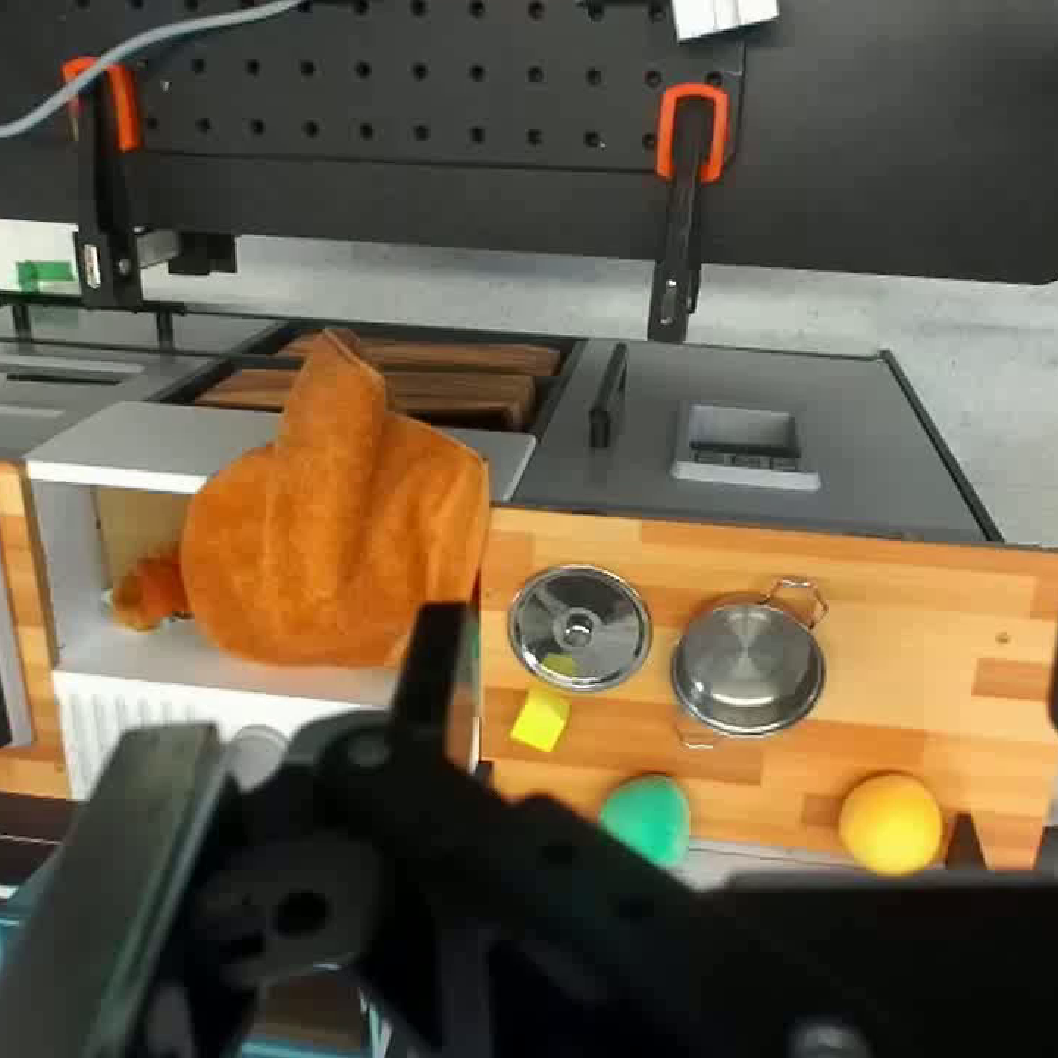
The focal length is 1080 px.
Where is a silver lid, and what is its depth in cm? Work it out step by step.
Location: (598, 656)
Endpoints: (509, 628), (651, 628)
Size in pixels = 651 - 509 = 142 px
Physical size ≈ 9.8 cm
Depth = focal length · physical size / size in pixels = 1080 · 9.8 / 142 = 74.5 cm
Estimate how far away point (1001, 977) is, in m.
0.084
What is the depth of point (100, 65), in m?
0.731
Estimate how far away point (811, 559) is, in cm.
70.1
